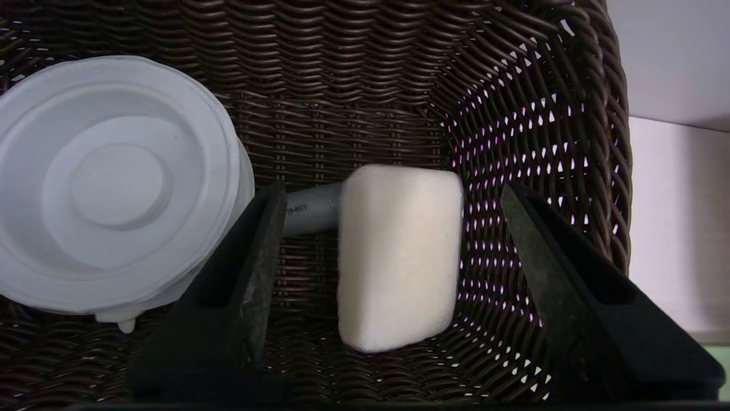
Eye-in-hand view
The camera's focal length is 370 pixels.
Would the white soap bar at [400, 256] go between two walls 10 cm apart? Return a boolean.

true

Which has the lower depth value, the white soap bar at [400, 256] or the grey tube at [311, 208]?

the white soap bar

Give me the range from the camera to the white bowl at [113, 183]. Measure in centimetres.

about 16.3 cm

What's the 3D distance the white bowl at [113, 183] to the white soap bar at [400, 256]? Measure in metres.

about 0.133 m

